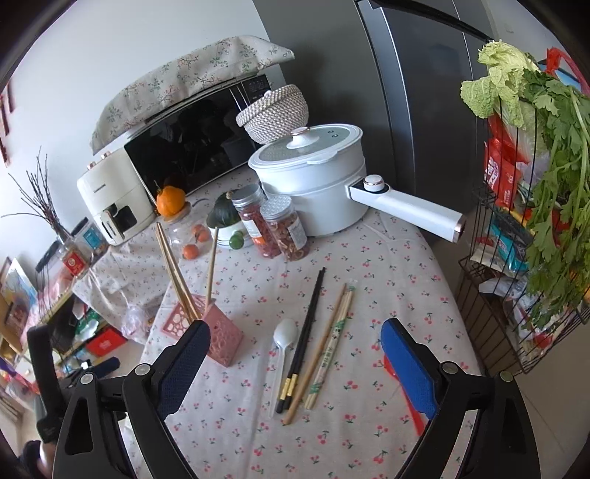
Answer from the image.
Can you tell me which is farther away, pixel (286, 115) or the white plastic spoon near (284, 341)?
pixel (286, 115)
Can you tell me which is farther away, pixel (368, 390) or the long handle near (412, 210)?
the long handle near (412, 210)
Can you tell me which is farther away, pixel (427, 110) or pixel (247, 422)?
pixel (427, 110)
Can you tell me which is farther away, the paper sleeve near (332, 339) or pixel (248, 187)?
pixel (248, 187)
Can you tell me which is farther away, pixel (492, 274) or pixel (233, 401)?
pixel (492, 274)
